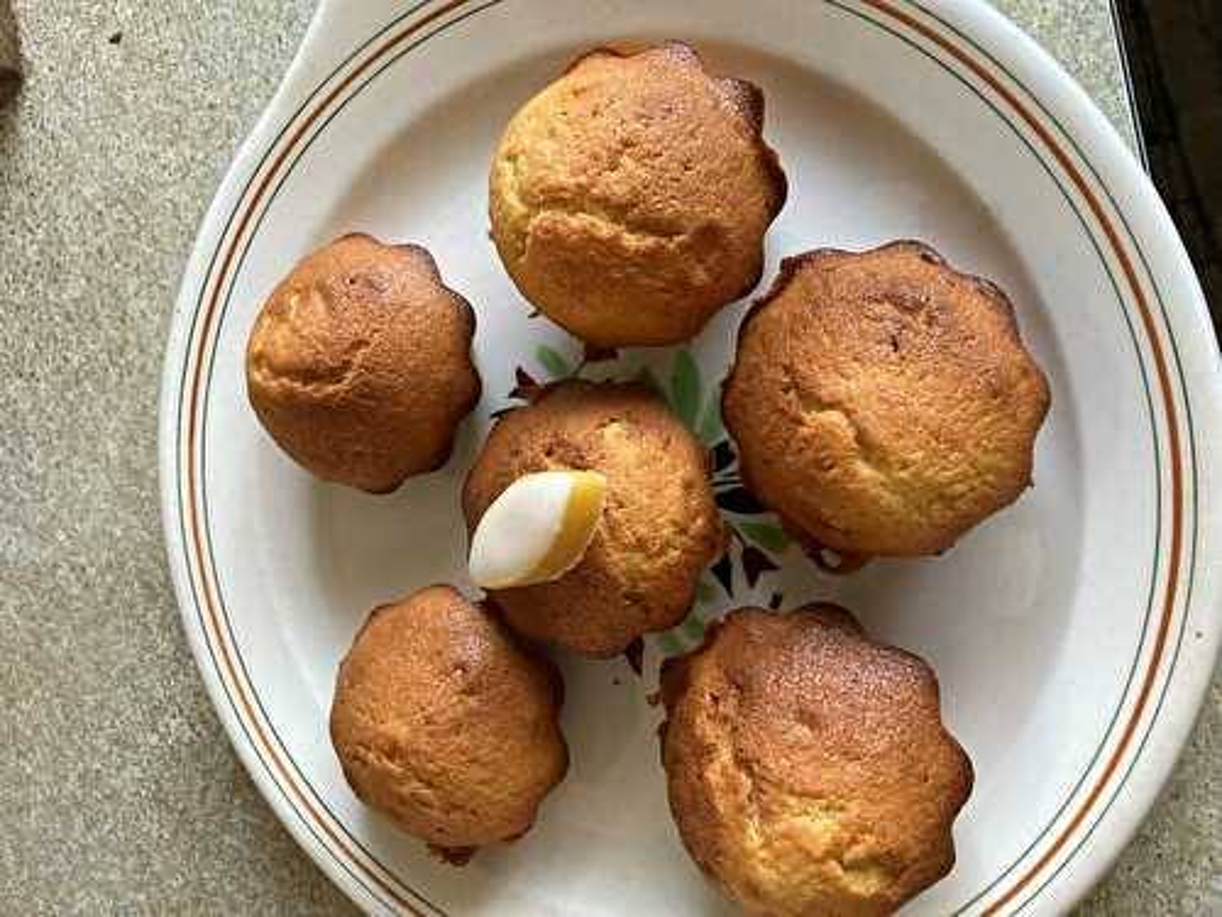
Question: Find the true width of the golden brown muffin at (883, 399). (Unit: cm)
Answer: 7.7

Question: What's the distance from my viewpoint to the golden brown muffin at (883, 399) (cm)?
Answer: 55.7

